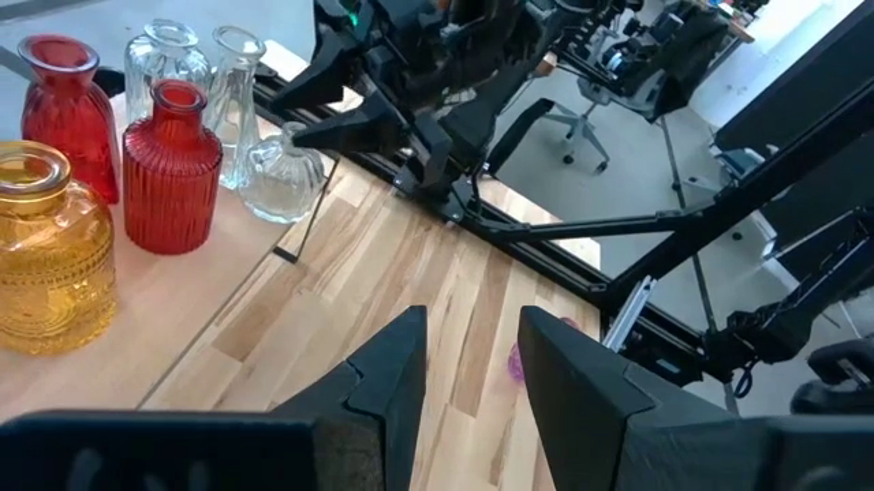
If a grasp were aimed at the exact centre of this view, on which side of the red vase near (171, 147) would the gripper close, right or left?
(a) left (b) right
b

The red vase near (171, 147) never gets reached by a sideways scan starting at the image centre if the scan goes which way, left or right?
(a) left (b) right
b

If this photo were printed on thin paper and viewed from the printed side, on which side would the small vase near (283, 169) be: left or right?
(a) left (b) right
a

